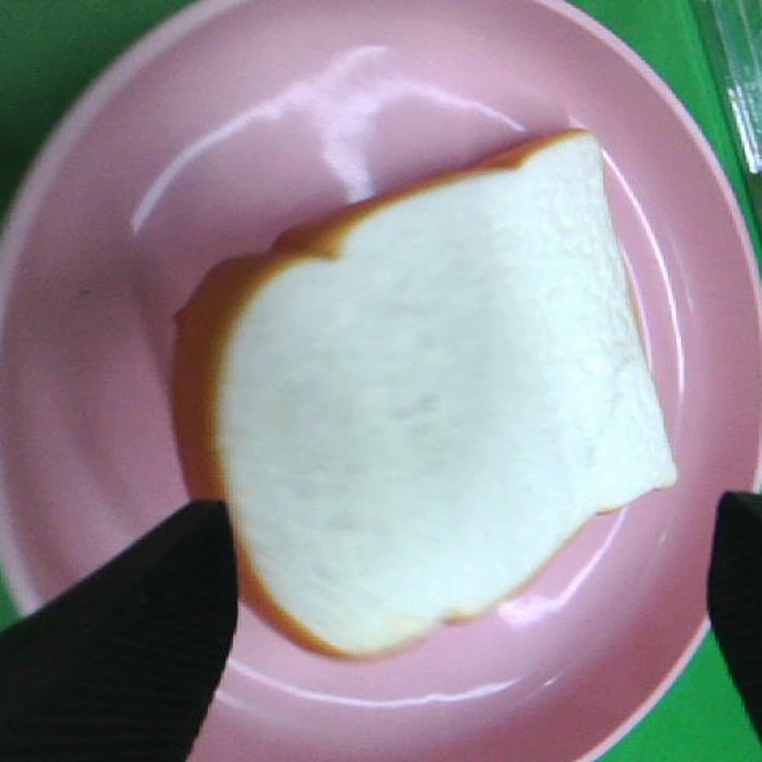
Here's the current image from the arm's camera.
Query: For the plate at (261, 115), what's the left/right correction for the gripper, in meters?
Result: Left by 0.049 m.
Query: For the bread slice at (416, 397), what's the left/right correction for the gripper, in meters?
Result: Left by 0.013 m.
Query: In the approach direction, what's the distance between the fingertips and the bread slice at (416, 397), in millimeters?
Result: Approx. 75 mm.
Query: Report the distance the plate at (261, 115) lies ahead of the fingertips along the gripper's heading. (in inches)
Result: Approx. 3.7 in.
